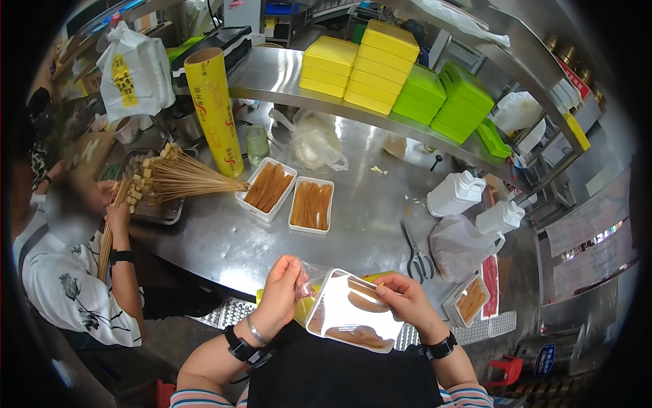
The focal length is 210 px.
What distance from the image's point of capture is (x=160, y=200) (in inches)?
20.21

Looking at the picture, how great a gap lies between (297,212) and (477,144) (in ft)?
1.975

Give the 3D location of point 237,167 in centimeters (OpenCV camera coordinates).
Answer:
(-29.0, -11.1, 61.6)

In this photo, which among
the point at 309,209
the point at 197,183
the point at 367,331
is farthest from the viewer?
the point at 309,209

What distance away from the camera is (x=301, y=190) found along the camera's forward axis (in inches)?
25.24

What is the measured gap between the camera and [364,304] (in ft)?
1.078

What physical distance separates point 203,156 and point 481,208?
4.097ft

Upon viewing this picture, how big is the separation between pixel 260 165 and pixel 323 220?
10.01 inches

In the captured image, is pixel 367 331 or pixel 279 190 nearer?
pixel 367 331

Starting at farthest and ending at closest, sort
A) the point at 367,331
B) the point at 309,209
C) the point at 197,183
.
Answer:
1. the point at 309,209
2. the point at 197,183
3. the point at 367,331

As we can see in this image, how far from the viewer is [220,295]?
1044 millimetres

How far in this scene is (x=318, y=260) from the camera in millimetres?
577

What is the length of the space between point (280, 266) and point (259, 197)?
0.278m

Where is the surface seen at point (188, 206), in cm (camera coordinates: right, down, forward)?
(-44.8, 1.1, 56.3)

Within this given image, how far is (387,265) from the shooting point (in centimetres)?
59.8

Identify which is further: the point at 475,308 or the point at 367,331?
the point at 475,308

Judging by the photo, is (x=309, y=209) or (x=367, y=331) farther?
(x=309, y=209)

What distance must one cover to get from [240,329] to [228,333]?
0.024m

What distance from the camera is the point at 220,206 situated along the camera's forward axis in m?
0.594

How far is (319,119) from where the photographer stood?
2.204ft

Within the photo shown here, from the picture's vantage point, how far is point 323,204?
645mm

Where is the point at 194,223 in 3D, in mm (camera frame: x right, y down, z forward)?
(-413, 63, 547)

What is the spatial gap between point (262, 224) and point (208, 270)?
8.43 inches
